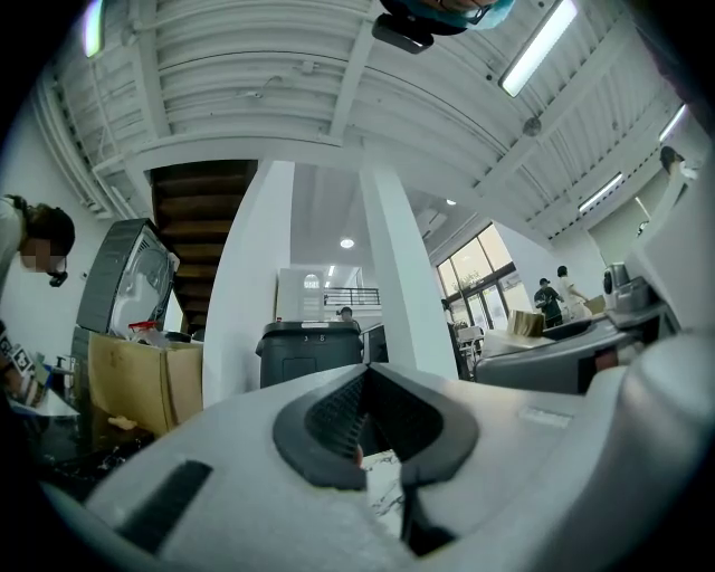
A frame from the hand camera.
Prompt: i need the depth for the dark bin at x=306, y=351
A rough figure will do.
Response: 0.76 m from the camera.

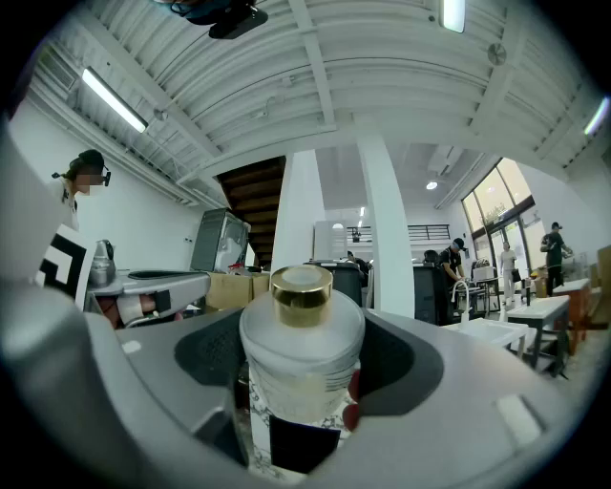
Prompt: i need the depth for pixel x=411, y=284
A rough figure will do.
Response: 0.73 m from the camera.

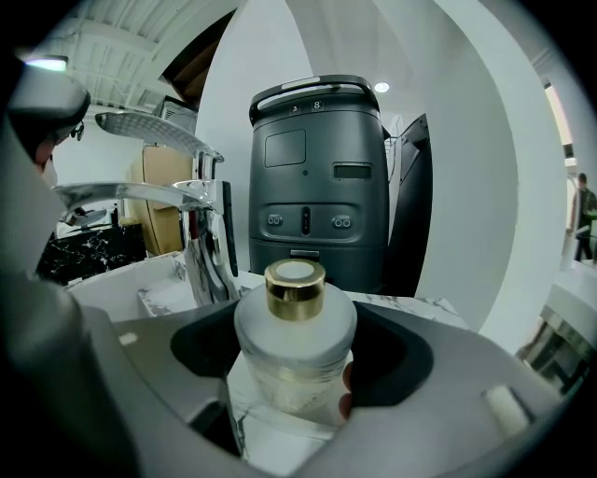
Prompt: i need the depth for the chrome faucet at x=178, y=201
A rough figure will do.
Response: 0.08 m from the camera.

